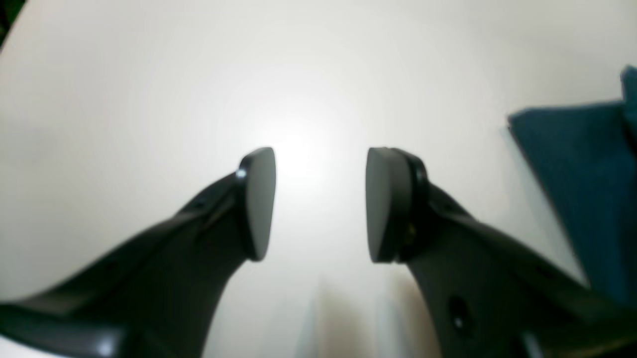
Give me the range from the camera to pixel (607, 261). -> 15.3 cm
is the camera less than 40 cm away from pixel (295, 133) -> Yes
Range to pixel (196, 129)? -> 24.3 cm
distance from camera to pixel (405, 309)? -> 16.8 cm
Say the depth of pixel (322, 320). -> 17.2 cm
